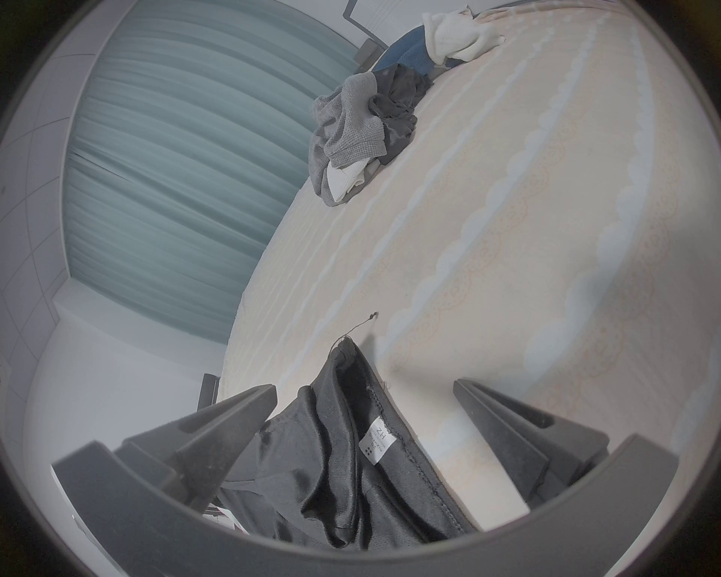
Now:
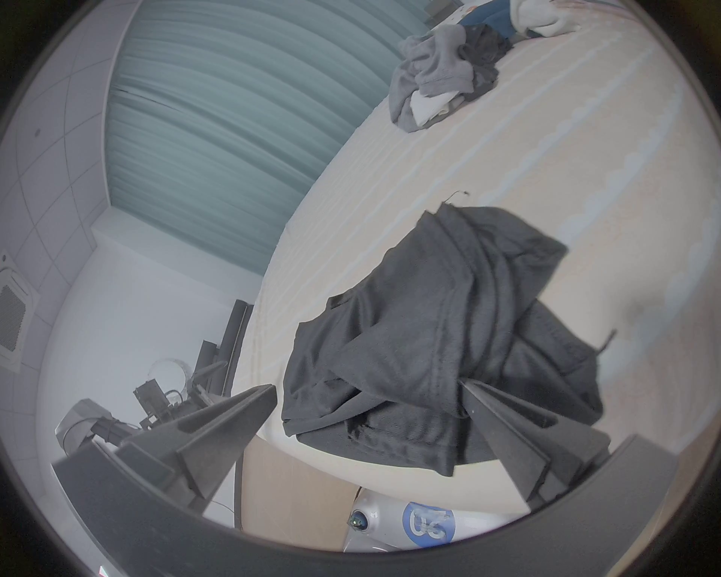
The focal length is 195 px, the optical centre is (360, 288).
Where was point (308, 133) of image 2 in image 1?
[254, 198]
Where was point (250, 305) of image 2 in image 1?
[218, 379]
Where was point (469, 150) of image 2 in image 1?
[381, 241]
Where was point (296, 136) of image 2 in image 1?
[243, 202]
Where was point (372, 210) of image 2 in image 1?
[298, 309]
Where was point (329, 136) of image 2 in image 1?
[275, 200]
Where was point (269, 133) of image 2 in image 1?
[216, 201]
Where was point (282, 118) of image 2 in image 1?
[228, 186]
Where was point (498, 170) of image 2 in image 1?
[411, 279]
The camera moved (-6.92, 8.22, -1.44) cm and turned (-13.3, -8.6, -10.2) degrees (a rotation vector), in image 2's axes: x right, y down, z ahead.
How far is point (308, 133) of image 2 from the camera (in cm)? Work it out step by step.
In image 1: (254, 198)
Lens distortion: too large to triangulate
Depth by eye: about 123.1 cm
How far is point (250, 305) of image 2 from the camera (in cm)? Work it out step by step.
In image 1: (218, 379)
Lens distortion: too large to triangulate
Depth by eye: about 234.5 cm
